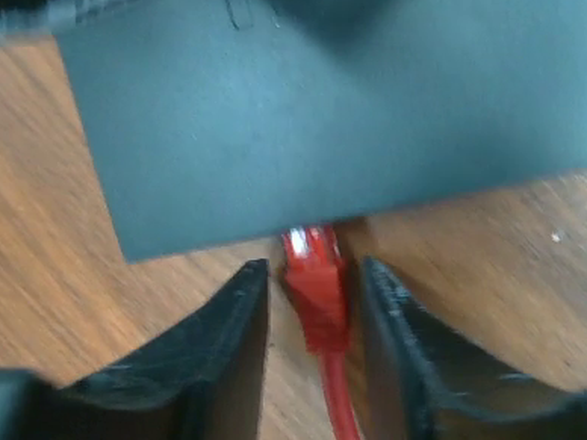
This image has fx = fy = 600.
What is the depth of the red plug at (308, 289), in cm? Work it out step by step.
Actual size ≈ 1.4 cm
Edges: (288, 291), (346, 288)
Apparent size = √((346 − 288)² + (291 − 288)²) = 58 px
Depth = focal length × actual size / apparent size = 600 × 1.4 / 58 = 14.5 cm
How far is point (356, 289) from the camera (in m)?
0.152
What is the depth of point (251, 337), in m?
0.107
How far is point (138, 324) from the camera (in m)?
0.177
